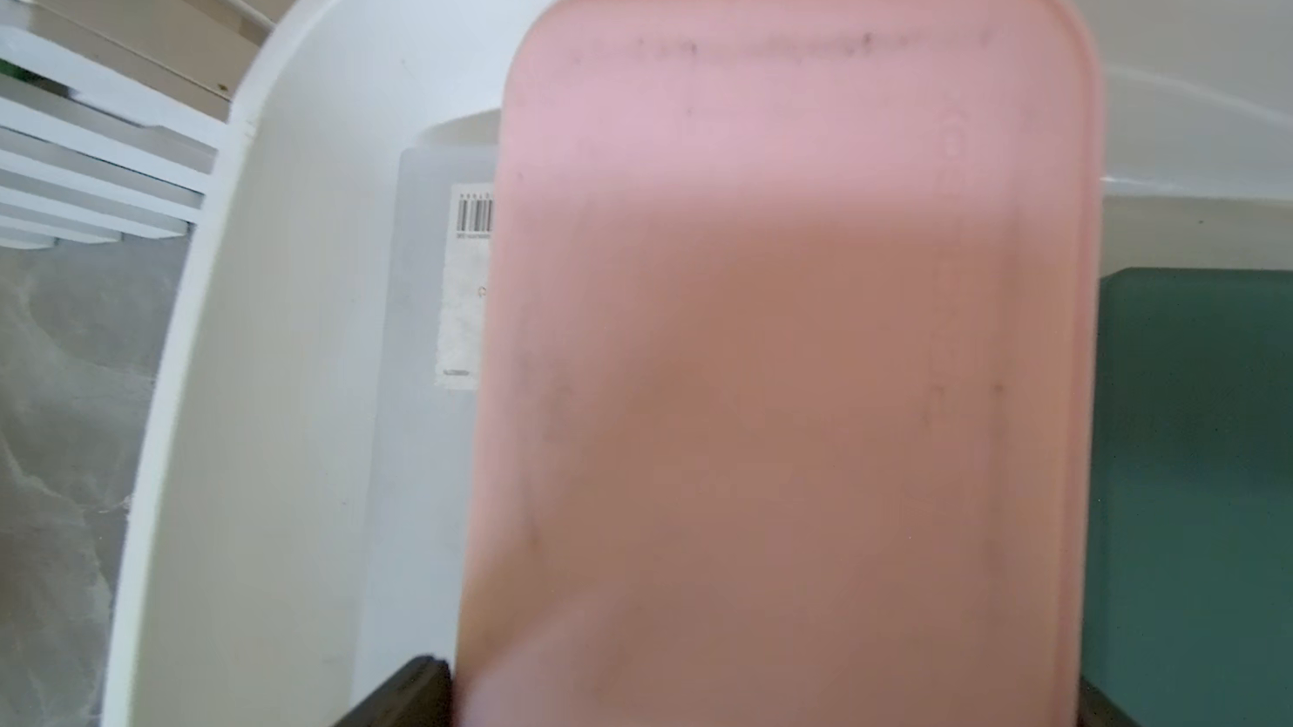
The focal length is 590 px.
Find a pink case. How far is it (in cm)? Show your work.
Position in the image: (770, 618)
Edge pixels: (479, 406), (1088, 436)
Size in the image = √((1088 − 479)² + (436 − 406)²) = 610 px
Physical size ≈ 8.6 cm
Distance from the camera = focal length × physical size ÷ size in the image = 590 × 8.6 ÷ 610 = 8.3 cm
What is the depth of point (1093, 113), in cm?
7.8
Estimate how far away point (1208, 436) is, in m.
0.151
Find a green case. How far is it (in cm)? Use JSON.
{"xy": [1246, 628], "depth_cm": 14.6}
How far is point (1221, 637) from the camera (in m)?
0.146
